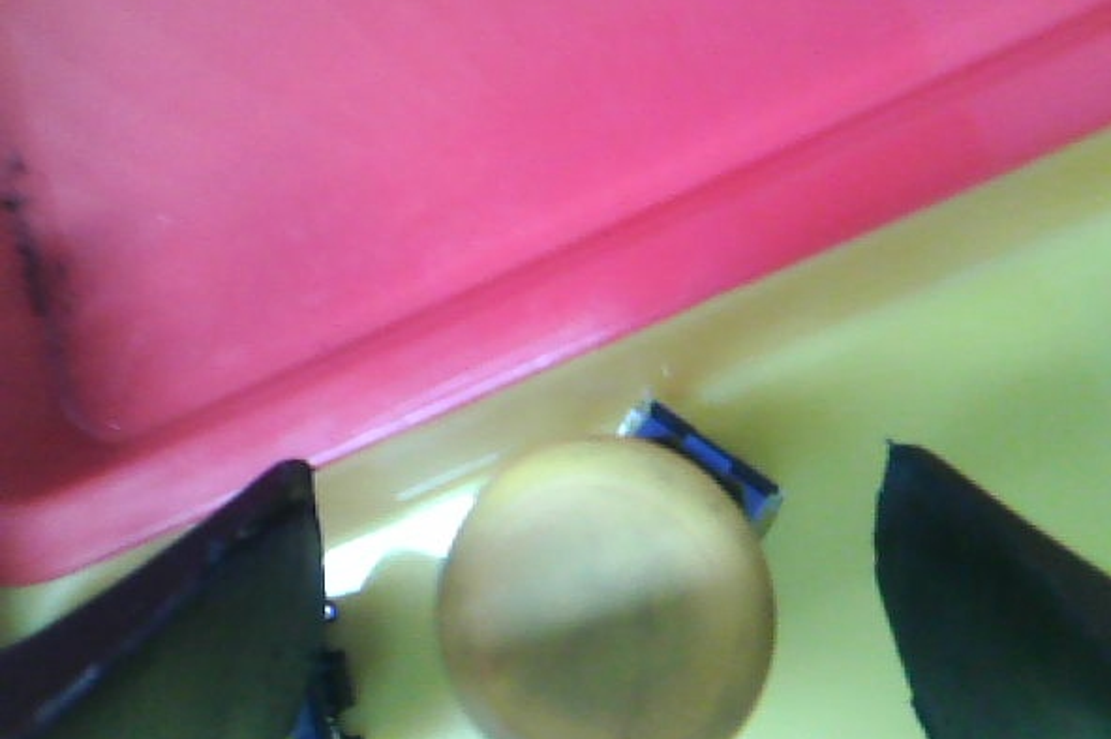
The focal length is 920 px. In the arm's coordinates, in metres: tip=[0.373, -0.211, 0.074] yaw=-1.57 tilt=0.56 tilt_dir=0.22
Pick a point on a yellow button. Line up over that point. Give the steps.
Yellow button: pixel (607, 586)
Spot straight below the gripper: (617, 526)
Error right in the image ≈ 0.000 m
Error up in the image ≈ -0.005 m
Image right, in the arm's axes = (cos(yaw), sin(yaw)) = (cos(-1.57), sin(-1.57)) = (0.001, -1.000)
Image up, in the arm's axes = (-sin(yaw), cos(yaw)) = (1.000, 0.001)
Move = error right * image right + error up * image up = 0.000 * (0.001, -1.000) + (-0.005) * (1.000, 0.001) = (-0.005, 0.000) m
New position = tip + move = (0.373, -0.211) + (-0.005, 0.000) = (0.368, -0.211) m
Distance to move = sqrt((-0.005)^2 + 0.000^2) = 0.005 m
Already lined up (within 0.02 m)? 0.005 < 0.02, so yes
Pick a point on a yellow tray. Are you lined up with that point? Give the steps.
Yellow tray: pixel (976, 332)
Spot straight below the gripper: (617, 526)
Error right in the image ≈ 0.059 m
Error up in the image ≈ 0.030 m
Image right, in the arm's axes = (cos(yaw), sin(yaw)) = (cos(-1.57), sin(-1.57)) = (0.001, -1.000)
Image up, in the arm's axes = (-sin(yaw), cos(yaw)) = (1.000, 0.001)
Move = error right * image right + error up * image up = 0.059 * (0.001, -1.000) + 0.030 * (1.000, 0.001) = (0.030, -0.059) m
New position = tip + move = (0.373, -0.211) + (0.030, -0.059) = (0.403, -0.270) m
Distance to move = sqrt(0.030^2 + (-0.059)^2) = 0.066 m
Lined up (within 0.02 m)? 0.066 >= 0.02, so no
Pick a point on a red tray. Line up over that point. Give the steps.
Red tray: pixel (470, 87)
Spot straight below the gripper: (617, 526)
Error right in the image ≈ -0.038 m
Error up in the image ≈ 0.085 m
Image right, in the arm's axes = (cos(yaw), sin(yaw)) = (cos(-1.57), sin(-1.57)) = (0.001, -1.000)
Image up, in the arm's axes = (-sin(yaw), cos(yaw)) = (1.000, 0.001)
Move = error right * image right + error up * image up = -0.038 * (0.001, -1.000) + 0.085 * (1.000, 0.001) = (0.085, 0.038) m
New position = tip + move = (0.373, -0.211) + (0.085, 0.038) = (0.458, -0.173) m
Distance to move = sqrt(0.085^2 + 0.038^2) = 0.093 m
Already lined up (within 0.02 m)? 0.093 >= 0.02, so no
